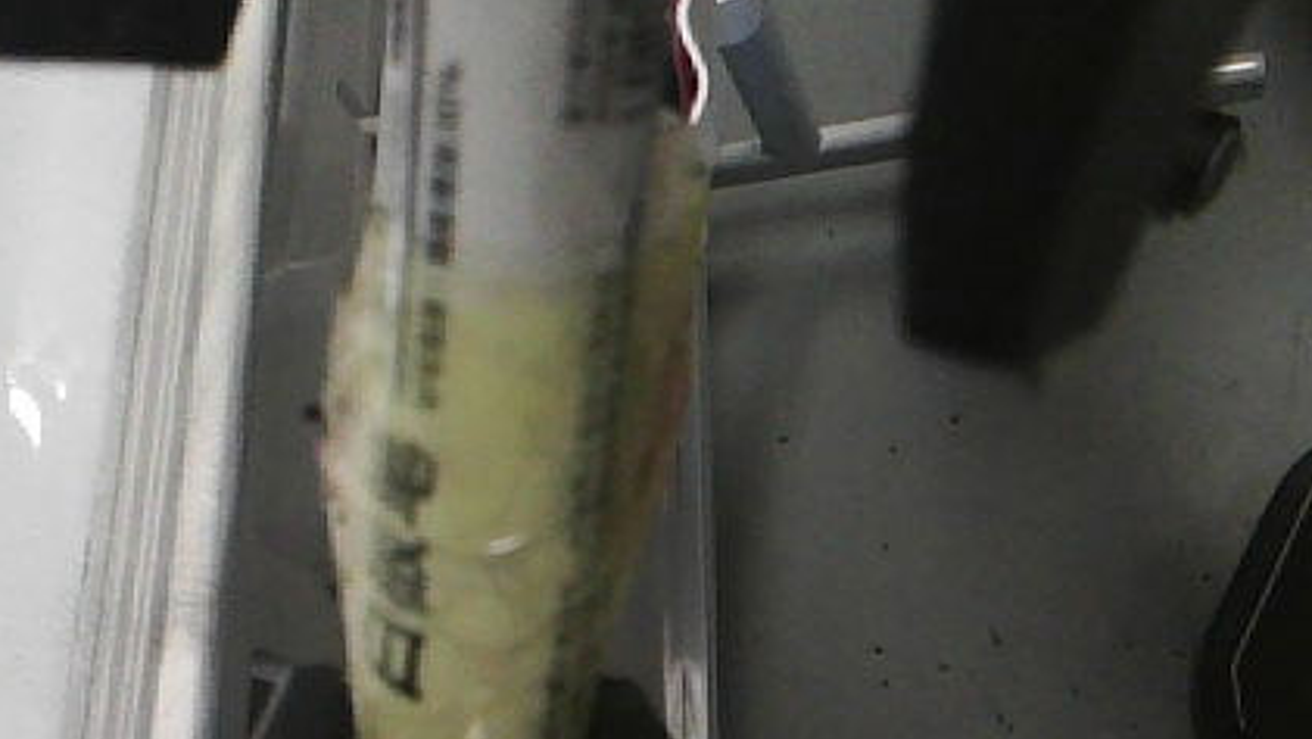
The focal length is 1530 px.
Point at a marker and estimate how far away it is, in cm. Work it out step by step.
Location: (512, 450)
Edges: (324, 381), (671, 417)
Span in pixels = √((671 − 324)² + (417 − 381)²) = 349 px
Actual span ≈ 1.9 cm
Depth = focal length × actual span / span in pixels = 1530 × 1.9 / 349 = 8.3 cm
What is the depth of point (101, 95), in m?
0.228
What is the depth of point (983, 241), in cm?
6.7
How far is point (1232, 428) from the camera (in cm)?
98.9
